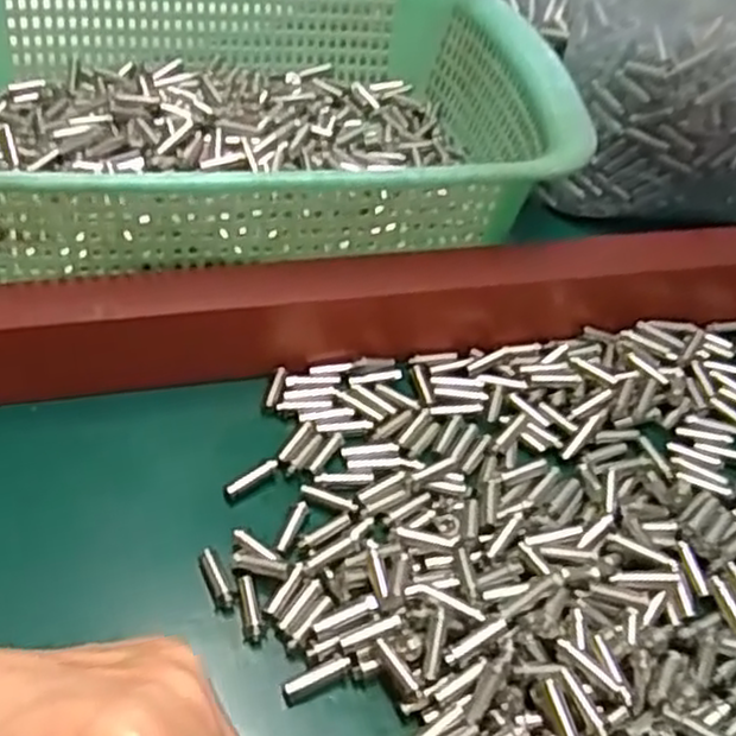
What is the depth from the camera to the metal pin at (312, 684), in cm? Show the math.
Edges: (282, 697), (351, 660)
Actual size parallel to the image plane ~ 2.3 cm
Size in pixels = sqrt((351 - 282)**2 + (697 - 660)**2) = 78 px
Focal length ~ 890 px
Depth = focal length * actual size / size in pixels = 890 * 2.3 / 78 = 26.2 cm
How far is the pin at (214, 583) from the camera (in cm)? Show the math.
Edges: (203, 548), (230, 610)
Actual size parallel to the image plane ~ 2.2 cm
Size in pixels = sqrt((230 - 203)**2 + (610 - 548)**2) = 68 px
Depth = focal length * actual size / size in pixels = 890 * 2.2 / 68 = 28.8 cm
